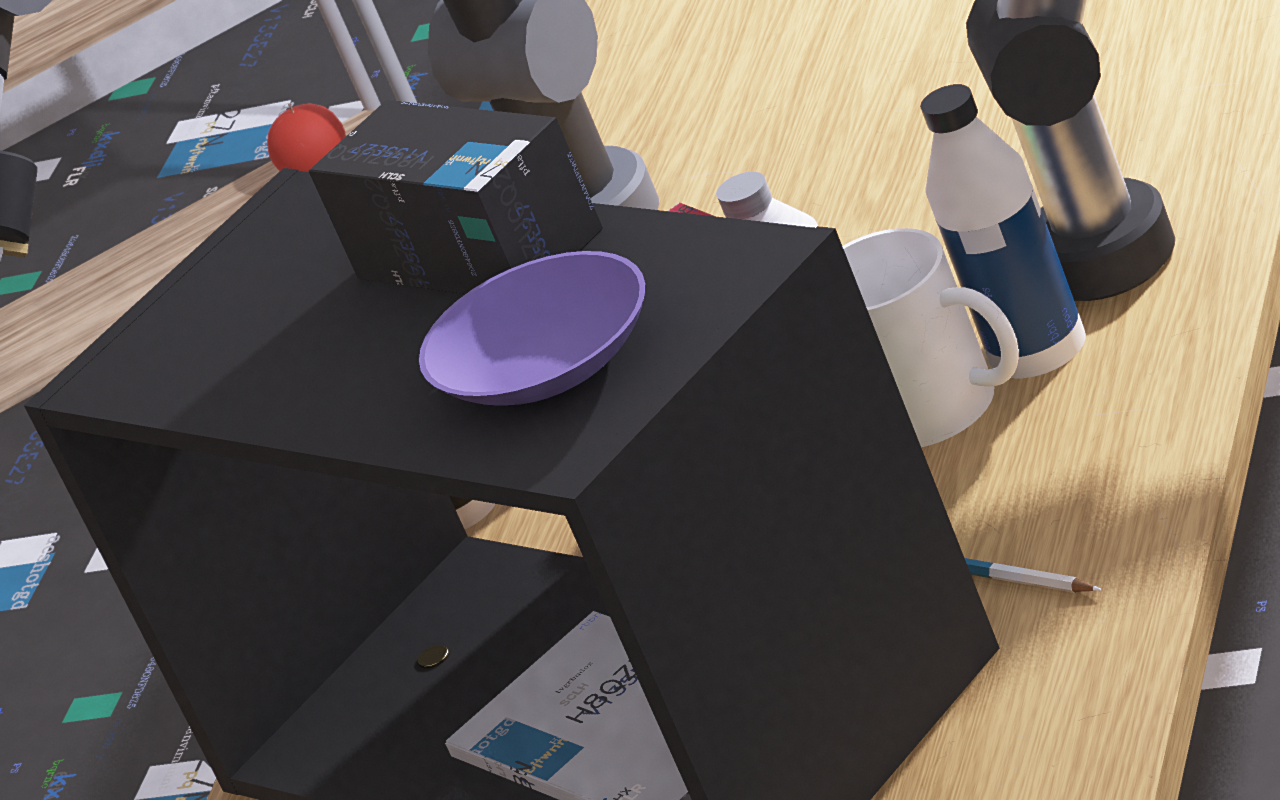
Question: What's the distance between the bottle seen at column 998, row 234 and the spot at column 383, row 366? Round it. Tell me briefly.
Answer: It's about 42 cm.

Question: 100 cm: is the coin seen at column 432, row 656 farther than that from the camera? (yes/no)
Answer: Yes.

Question: What's the camera's distance to the mug seen at column 929, row 330? Round it. Tell me briefly.
Answer: Approximately 253 cm.

Question: What distance is the bottle seen at column 998, row 234 from the camera at? Round it. Tell me briefly.
Answer: About 254 cm from the camera.

Question: Of the bowl seen at column 534, row 329 and the spot at column 178, row 742, which has the smaller depth? Tell me briefly.
Answer: I'd say the bowl seen at column 534, row 329.

Question: If I drew a straight line from the mug seen at column 929, row 330 to the bowl seen at column 534, row 329, how long would it be? Round it. Tell me briefly.
Answer: I'd say 35 cm.

Question: Measure the straight-line distance from the coin seen at column 432, row 656 to the spot at column 781, row 381. Round it. Tell me briefly.
Answer: Looks like 40 cm.

Question: Report the depth value at the spot at column 1083, row 343. Round it. Tell me briefly.
Answer: Its depth is about 260 cm.

